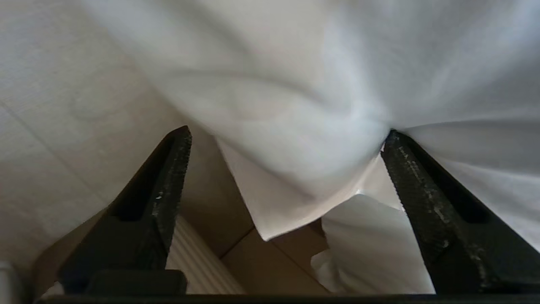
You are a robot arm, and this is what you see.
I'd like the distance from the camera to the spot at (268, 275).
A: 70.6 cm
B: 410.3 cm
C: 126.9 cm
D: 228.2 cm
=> A
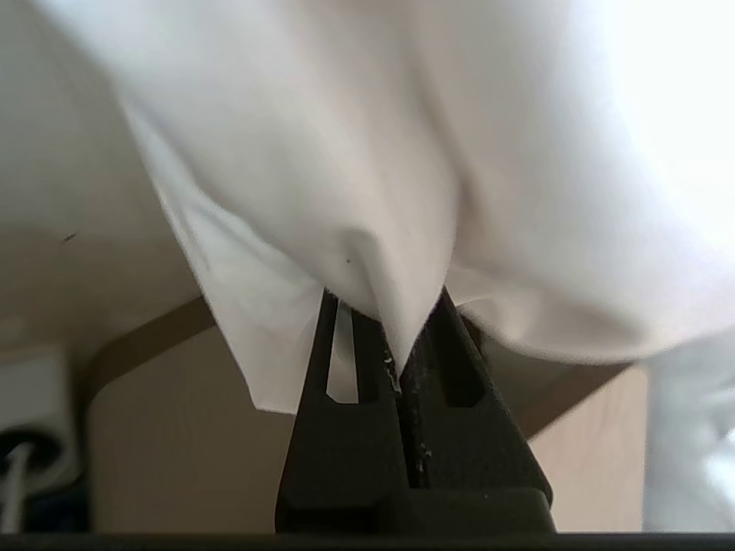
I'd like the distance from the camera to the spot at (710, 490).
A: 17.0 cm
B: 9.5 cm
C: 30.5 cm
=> C
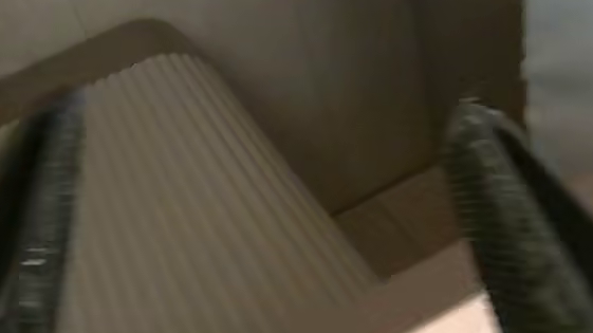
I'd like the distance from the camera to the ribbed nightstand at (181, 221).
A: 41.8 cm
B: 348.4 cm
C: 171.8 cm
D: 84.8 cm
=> A
